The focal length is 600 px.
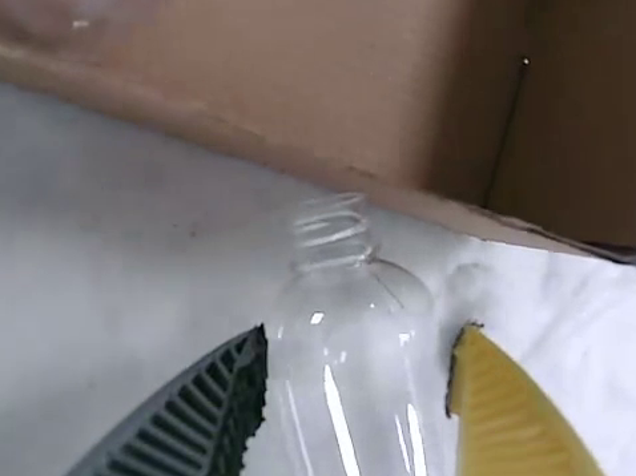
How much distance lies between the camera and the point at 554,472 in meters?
0.09

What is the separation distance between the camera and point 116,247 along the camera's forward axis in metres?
0.14

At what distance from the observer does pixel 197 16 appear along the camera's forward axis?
14.3cm

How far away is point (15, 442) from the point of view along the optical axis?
0.13m

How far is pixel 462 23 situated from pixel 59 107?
0.368ft

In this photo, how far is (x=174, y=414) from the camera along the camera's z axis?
102 millimetres

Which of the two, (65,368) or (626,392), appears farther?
(626,392)

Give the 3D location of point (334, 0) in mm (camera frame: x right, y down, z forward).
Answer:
(4, -62, 158)

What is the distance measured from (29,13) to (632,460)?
225 mm

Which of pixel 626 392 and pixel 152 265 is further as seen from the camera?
pixel 626 392

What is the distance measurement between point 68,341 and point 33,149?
4.2 cm

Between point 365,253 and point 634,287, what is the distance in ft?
0.34

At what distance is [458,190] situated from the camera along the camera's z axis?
0.574 feet

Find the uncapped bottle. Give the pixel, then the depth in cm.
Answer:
[354, 399], 16.4 cm

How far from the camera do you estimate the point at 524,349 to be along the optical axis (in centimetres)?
18.6

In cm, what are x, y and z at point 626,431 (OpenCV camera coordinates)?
(10.6, 6.7, 20.6)

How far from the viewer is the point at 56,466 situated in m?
0.13
